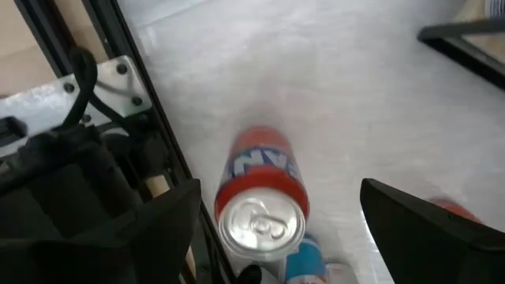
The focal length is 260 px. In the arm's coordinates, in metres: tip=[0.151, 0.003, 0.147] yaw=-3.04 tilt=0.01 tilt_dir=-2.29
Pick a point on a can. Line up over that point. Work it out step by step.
Can: pixel (262, 200)
Spot straight below the gripper: (264, 111)
Gap right in the picture: about -0.006 m
Gap up in the picture: about -0.028 m
Picture right, in the arm's axes = (cos(yaw), sin(yaw)) = (cos(-3.04), sin(-3.04)) = (-0.995, -0.101)
Picture up, in the arm's axes = (-sin(yaw), cos(yaw)) = (0.101, -0.995)
Move = gap right * picture right + gap up * picture up = -0.006 * (-0.995, -0.101) + (-0.028) * (0.101, -0.995) = (0.003, 0.028) m
New position = tip + move = (0.151, 0.003) + (0.003, 0.028) = (0.154, 0.031) m
Length of the move = sqrt(0.003^2 + 0.028^2) = 0.028 m
Already lined up (within 0.02 m)? 0.028 >= 0.02, so no
